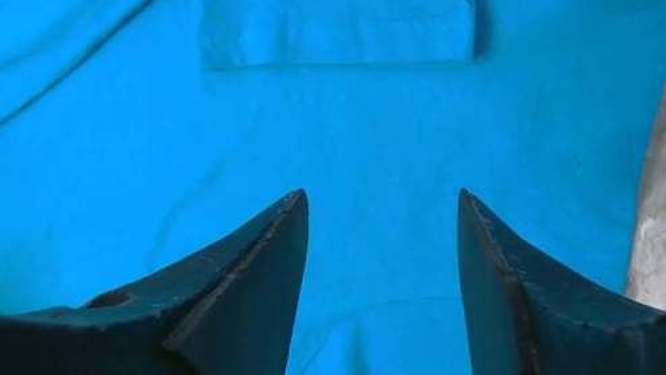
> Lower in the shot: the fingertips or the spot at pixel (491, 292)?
the spot at pixel (491, 292)
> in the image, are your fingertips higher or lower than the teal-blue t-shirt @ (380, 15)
lower
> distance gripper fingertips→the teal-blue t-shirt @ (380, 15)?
12.3cm
